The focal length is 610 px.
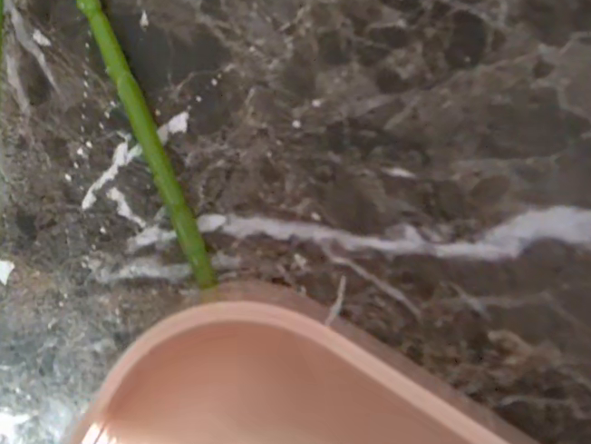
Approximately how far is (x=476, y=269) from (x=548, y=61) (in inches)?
1.97

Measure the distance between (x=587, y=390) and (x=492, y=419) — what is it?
0.83 inches

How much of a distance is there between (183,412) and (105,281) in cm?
3.8

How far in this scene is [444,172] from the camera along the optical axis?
17.2 cm

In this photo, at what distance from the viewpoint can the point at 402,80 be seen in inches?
6.72

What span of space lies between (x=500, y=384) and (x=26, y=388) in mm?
120

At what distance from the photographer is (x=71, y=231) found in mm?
166

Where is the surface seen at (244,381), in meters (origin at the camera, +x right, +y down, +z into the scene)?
(-0.015, 0.039, 0.169)

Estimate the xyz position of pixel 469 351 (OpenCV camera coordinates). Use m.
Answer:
(0.038, 0.028, 0.173)

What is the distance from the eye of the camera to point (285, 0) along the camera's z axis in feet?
0.553

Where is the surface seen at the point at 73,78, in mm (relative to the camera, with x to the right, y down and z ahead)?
(-63, -38, 165)

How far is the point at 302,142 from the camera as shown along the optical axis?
0.169 metres

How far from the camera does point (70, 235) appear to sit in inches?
6.52

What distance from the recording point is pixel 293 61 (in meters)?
0.169

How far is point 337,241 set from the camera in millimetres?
171

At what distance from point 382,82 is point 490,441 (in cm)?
8.3

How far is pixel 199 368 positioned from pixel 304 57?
82 mm

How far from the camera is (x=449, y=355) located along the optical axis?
173 millimetres
